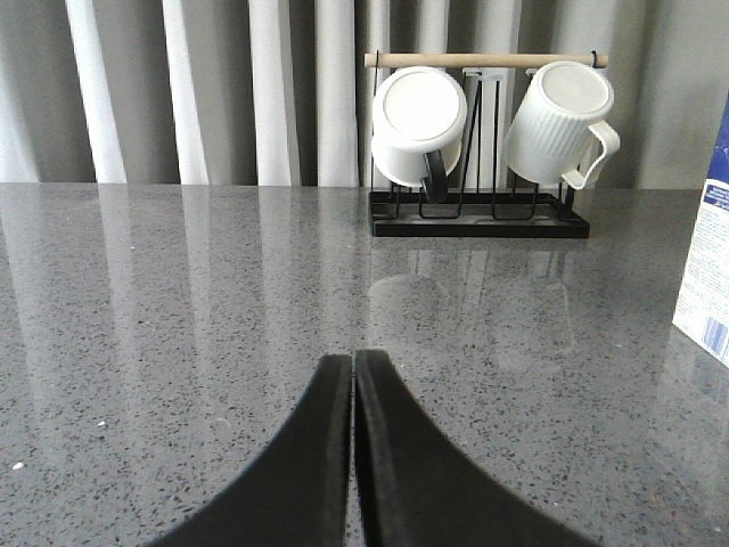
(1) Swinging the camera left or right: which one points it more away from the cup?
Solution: left
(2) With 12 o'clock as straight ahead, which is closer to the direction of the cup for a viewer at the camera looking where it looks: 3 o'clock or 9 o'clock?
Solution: 3 o'clock
